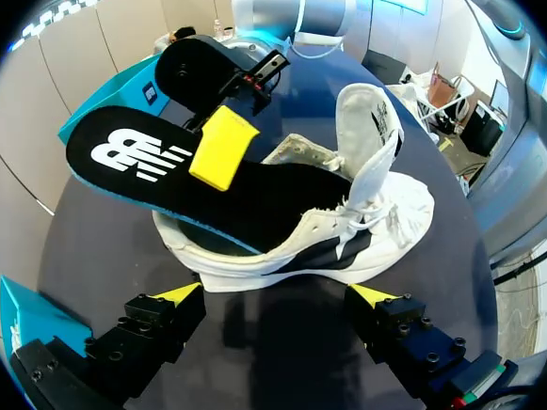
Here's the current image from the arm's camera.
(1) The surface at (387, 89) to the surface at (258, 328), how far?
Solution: Approximately 25.0 inches.
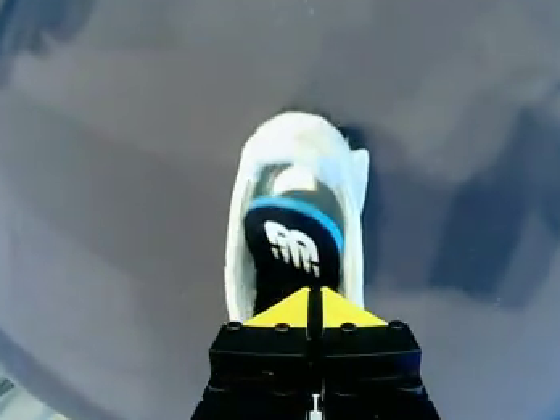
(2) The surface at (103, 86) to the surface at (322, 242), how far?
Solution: Approximately 10.2 inches.
